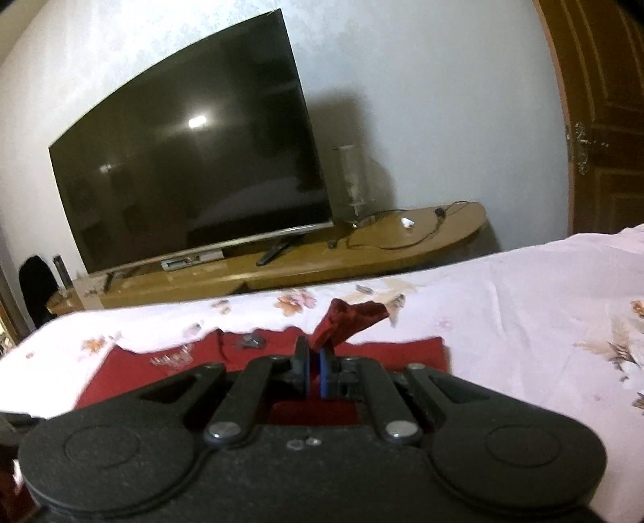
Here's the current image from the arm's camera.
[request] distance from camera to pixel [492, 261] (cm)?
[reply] I'd estimate 41.2 cm.
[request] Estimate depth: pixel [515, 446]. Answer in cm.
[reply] Its depth is about 4.4 cm.
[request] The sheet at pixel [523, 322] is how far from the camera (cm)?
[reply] Roughly 27.8 cm.
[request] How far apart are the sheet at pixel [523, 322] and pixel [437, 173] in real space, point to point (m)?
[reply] ~0.857 m
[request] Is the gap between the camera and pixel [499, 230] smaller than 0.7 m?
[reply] No
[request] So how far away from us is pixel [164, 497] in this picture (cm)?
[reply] The camera is 3.5 cm from pixel [164, 497].
